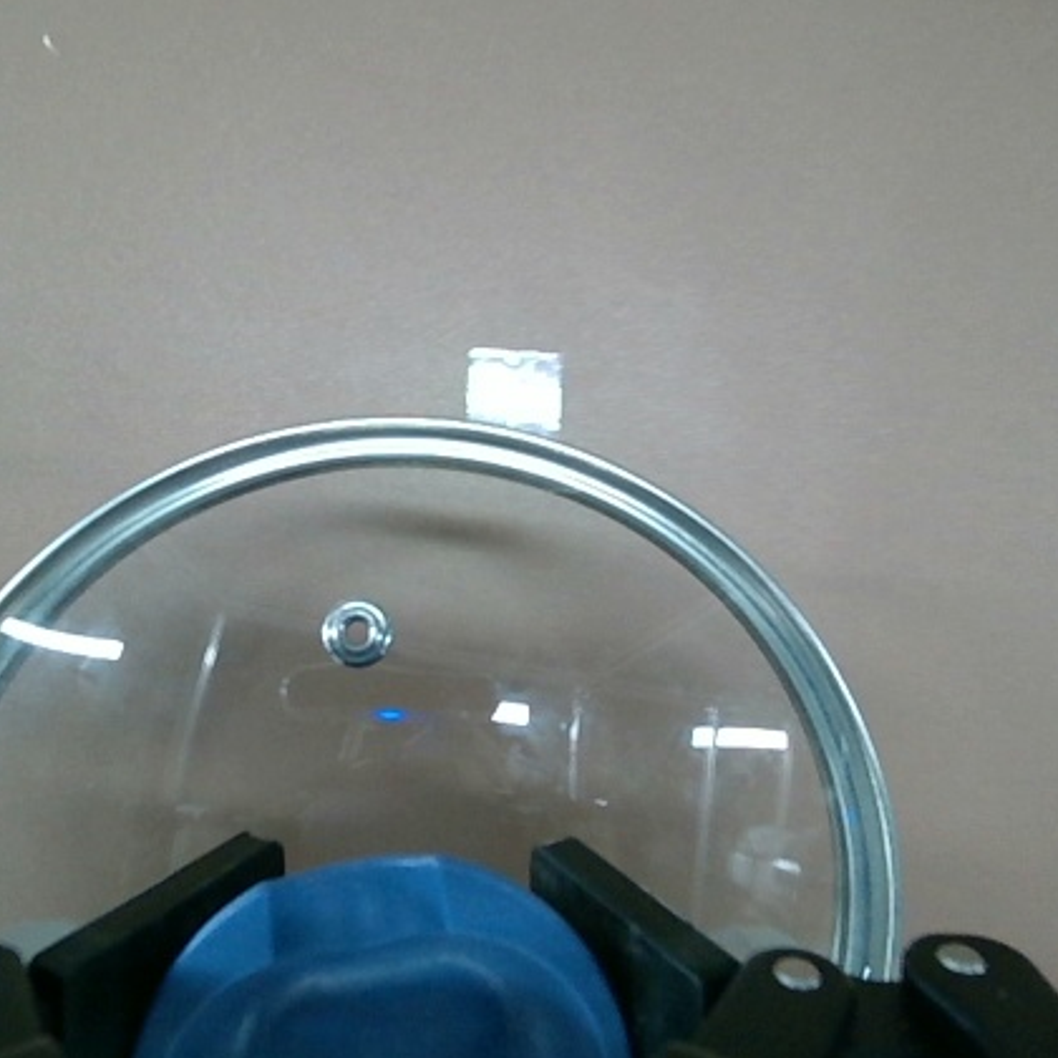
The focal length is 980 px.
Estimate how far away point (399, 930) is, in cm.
12.3
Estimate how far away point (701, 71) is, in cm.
26.7
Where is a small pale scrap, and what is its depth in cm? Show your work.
Location: (512, 386)
Edges: (466, 387), (559, 393)
Apparent size = √((559 - 466)² + (393 - 387)²) = 93 px
True size ≈ 2.5 cm
Distance = focal length × true size / apparent size = 980 × 2.5 / 93 = 26.3 cm
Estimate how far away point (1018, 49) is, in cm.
27.1
